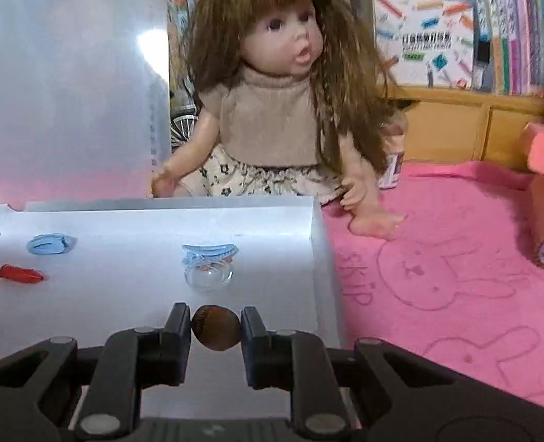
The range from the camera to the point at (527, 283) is 10in.
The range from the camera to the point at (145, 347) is 4in.
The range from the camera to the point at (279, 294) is 10in.
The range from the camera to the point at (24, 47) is 12in.
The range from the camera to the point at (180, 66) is 13in.
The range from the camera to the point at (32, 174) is 13in.
